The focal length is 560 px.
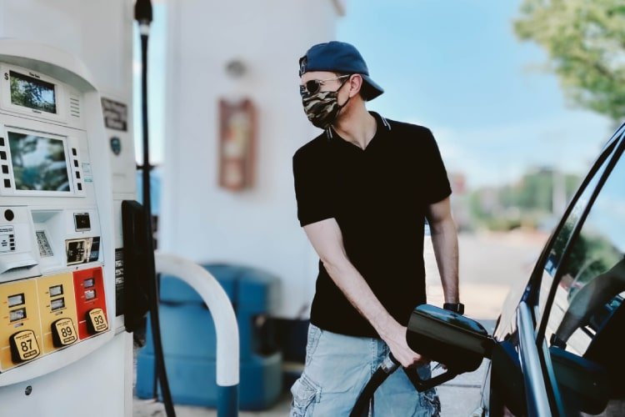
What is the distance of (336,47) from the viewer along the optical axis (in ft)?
5.18

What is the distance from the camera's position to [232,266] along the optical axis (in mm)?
4070

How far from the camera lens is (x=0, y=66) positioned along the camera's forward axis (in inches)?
62.9

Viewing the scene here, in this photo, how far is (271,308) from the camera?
392cm

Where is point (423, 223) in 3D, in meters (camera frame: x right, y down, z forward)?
(0.33, 0.05, 1.65)

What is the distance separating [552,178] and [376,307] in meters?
23.1

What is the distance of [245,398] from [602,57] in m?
6.61

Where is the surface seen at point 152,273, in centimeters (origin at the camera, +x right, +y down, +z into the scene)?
(-64, 26, 223)

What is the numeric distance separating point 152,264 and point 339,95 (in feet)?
3.65

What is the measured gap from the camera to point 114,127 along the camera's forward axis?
247 centimetres

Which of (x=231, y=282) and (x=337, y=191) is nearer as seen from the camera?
(x=337, y=191)

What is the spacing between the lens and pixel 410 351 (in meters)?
1.42

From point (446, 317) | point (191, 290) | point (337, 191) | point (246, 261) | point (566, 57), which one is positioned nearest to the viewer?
point (446, 317)

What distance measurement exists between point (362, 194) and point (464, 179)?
9.23 m

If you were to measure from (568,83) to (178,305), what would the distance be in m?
7.00

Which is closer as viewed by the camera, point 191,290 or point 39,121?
point 39,121

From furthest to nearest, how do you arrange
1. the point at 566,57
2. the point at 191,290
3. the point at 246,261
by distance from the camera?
1. the point at 566,57
2. the point at 246,261
3. the point at 191,290

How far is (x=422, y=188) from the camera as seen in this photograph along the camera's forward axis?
163 centimetres

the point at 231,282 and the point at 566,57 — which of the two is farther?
the point at 566,57

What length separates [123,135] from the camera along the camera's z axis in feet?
8.29

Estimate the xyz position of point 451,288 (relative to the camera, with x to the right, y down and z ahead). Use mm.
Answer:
(417, 241, 1675)

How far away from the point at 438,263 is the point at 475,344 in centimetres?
54

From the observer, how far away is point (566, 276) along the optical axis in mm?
1777
